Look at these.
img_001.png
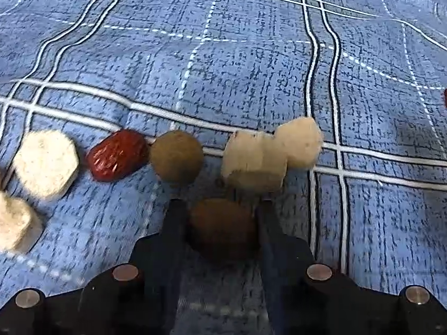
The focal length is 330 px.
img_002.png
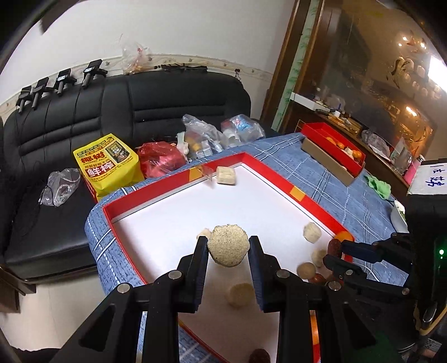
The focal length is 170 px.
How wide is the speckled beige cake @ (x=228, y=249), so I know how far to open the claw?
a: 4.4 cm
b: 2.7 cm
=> b
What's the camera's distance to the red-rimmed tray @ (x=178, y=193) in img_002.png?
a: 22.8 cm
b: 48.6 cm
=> a
